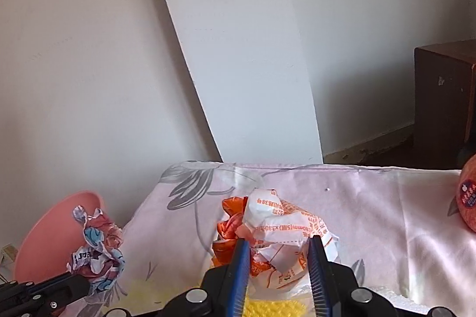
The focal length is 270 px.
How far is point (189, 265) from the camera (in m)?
0.271
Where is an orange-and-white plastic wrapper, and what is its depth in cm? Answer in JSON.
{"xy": [277, 229], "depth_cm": 12.1}
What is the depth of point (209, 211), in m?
0.334
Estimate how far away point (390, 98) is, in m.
1.040
